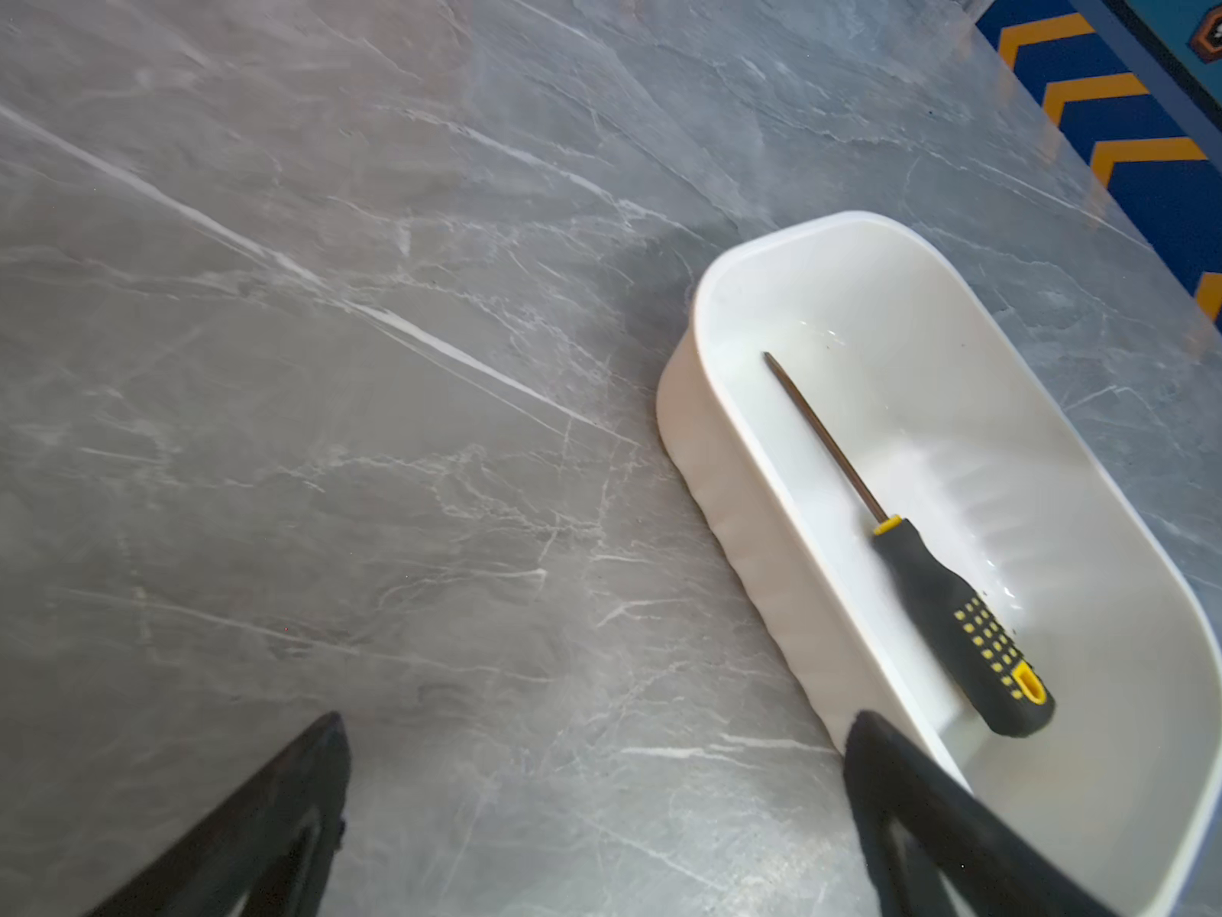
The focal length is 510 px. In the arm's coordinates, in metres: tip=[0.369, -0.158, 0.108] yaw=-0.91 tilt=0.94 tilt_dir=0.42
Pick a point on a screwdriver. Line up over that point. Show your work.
Screwdriver: at (958, 625)
Going straight down, the gripper lands at: (514, 728)
Offset right in the image ≈ 0.186 m
Offset up in the image ≈ 0.035 m
Image right, in the arm's axes = (cos(yaw), sin(yaw)) = (cos(-0.91), sin(-0.91)) = (0.614, -0.790)
Image up, in the arm's axes = (-sin(yaw), cos(yaw)) = (0.790, 0.614)
Move = offset right × image right + offset up × image up = 0.186 × (0.614, -0.790) + 0.035 × (0.790, 0.614) = (0.142, -0.125) m
Target = tip + move = (0.369, -0.158) + (0.142, -0.125) = (0.511, -0.283) m
Distance to move = √(0.142² + (-0.125)²) = 0.189 m
Lined up before the move (within 0.02 m)? 0.189 ≥ 0.02, so no
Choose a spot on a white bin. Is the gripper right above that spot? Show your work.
White bin: at (841, 294)
Going straight down, the gripper lands at: (514, 728)
Offset right in the image ≈ 0.156 m
Offset up in the image ≈ 0.193 m
Image right, in the arm's axes = (cos(yaw), sin(yaw)) = (cos(-0.91), sin(-0.91)) = (0.614, -0.790)
Image up, in the arm's axes = (-sin(yaw), cos(yaw)) = (0.790, 0.614)
Move = offset right × image right + offset up × image up = 0.156 × (0.614, -0.790) + 0.193 × (0.790, 0.614) = (0.248, -0.005) m
Target = tip + move = (0.369, -0.158) + (0.248, -0.005) = (0.617, -0.163) m
Distance to move = √(0.248² + (-0.005)²) = 0.248 m
Lined up (within 0.02 m)? 0.248 ≥ 0.02, so no
